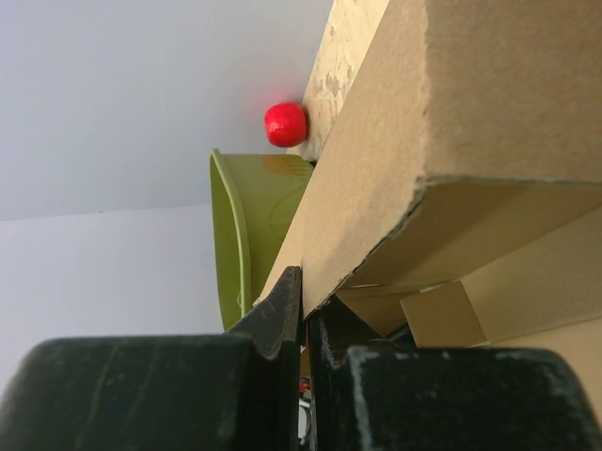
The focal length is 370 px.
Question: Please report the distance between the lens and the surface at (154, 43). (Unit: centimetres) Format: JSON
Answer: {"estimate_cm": 49.1}

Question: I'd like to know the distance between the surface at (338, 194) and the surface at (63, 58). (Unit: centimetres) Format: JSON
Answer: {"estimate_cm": 54.5}

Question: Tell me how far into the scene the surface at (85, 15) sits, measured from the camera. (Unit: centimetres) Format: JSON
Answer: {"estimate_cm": 43.7}

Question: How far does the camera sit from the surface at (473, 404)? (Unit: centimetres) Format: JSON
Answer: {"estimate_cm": 3.0}

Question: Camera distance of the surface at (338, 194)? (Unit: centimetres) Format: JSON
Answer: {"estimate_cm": 10.1}

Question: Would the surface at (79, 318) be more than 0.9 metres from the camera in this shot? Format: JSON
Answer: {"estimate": false}

